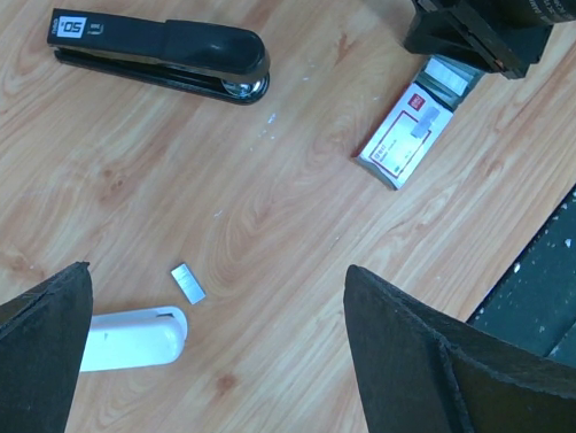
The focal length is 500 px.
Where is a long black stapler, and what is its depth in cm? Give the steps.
Pixel: (203, 59)
Edges: (50, 24), (267, 72)
Span in pixels = sqrt((267 - 50)**2 + (72 - 24)**2) = 222 px
True span ~ 14.4 cm
Distance from the camera = focal length * true span / span in pixels = 500 * 14.4 / 222 = 32.4 cm
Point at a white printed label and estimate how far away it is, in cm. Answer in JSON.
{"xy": [68, 22], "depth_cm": 31.8}
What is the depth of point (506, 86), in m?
0.370
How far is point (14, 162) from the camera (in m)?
0.357
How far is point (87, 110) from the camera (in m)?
0.358
